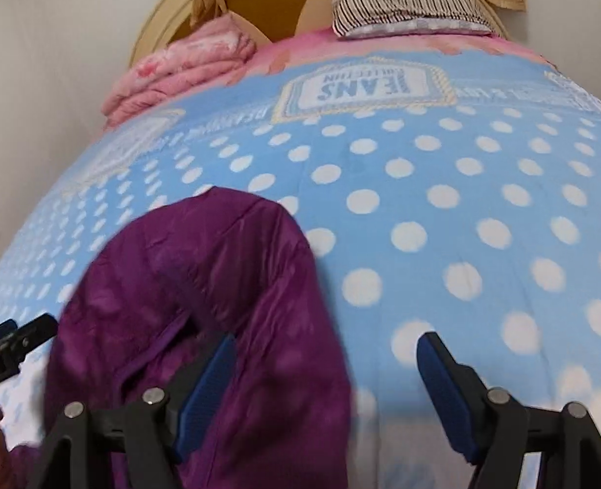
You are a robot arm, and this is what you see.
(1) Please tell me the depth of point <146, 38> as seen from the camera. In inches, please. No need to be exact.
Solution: I'd estimate 39 inches.
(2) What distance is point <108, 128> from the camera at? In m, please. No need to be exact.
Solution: 0.83 meters, roughly.
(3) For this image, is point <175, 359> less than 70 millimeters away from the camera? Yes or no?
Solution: no
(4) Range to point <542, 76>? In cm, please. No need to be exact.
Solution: Maybe 36 centimeters.
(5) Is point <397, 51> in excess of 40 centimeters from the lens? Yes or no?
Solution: yes
